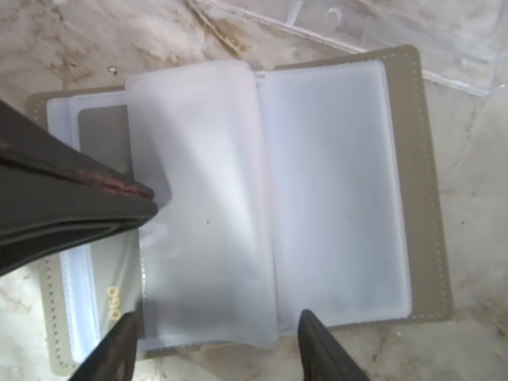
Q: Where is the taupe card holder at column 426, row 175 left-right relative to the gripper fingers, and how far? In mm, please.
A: 92 right
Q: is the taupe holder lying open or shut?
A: it's lying open and flat.
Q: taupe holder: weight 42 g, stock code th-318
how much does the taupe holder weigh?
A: 42 g
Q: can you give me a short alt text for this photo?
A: a taupe holder with cloudy plastic sleeves on a marble-patterned surface, with dark gripper parts in front.
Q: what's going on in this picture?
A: a taupe holder with stitched edges and translucent plastic sleeves sits on a marbled surface, with dark gripper parts reaching in from the left and bottom and some clear plastic at the top right.
